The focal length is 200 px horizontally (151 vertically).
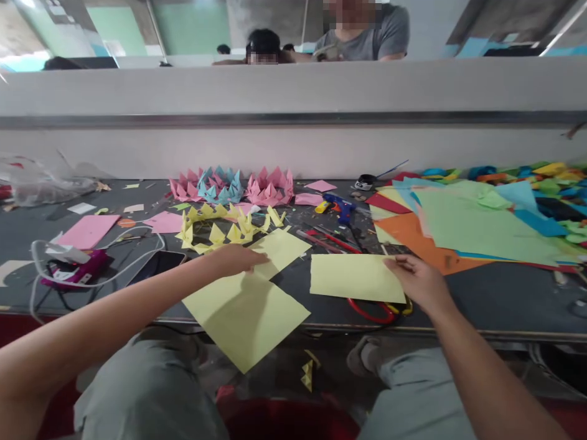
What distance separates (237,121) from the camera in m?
0.84

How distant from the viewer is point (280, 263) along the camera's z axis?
416 mm

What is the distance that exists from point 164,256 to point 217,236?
0.13 metres

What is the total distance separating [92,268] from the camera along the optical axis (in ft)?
1.09

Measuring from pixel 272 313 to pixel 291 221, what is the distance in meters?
0.29

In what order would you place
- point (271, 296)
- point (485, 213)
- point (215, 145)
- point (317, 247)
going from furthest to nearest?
1. point (215, 145)
2. point (485, 213)
3. point (317, 247)
4. point (271, 296)

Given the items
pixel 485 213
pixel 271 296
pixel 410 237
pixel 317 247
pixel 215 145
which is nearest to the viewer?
pixel 271 296

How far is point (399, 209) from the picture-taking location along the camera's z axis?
623mm

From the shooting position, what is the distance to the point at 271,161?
73.2 cm

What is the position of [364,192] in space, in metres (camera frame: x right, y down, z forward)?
(0.224, -0.118, 0.688)

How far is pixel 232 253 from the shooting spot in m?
0.31

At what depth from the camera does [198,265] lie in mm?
259

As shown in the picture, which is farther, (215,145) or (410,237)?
(215,145)

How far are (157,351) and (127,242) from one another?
30.5 centimetres

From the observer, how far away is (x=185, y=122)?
0.78 metres

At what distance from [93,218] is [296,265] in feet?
1.89

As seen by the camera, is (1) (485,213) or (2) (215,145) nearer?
(1) (485,213)

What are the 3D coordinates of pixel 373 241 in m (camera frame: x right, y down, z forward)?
(0.185, 0.069, 0.505)

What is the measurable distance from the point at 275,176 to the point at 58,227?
639 millimetres

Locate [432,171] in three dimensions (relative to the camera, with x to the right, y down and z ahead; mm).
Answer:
(456, -215, 747)

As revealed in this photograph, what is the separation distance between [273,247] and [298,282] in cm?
11.4

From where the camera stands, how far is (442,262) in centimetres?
48.3

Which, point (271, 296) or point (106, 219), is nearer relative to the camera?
point (271, 296)
